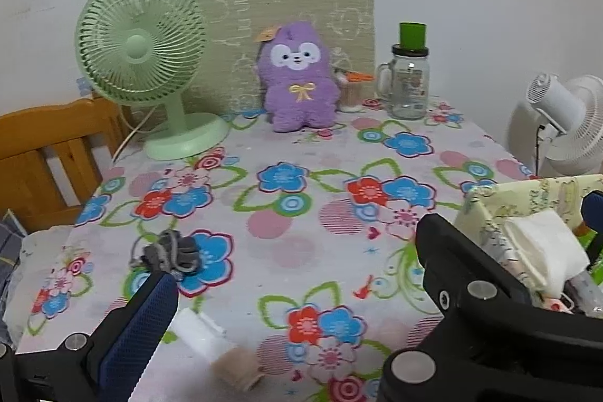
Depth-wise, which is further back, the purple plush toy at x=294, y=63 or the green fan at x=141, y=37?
the purple plush toy
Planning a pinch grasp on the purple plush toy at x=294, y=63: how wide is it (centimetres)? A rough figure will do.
~13 centimetres
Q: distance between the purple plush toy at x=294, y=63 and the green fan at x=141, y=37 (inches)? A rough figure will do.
~11 inches
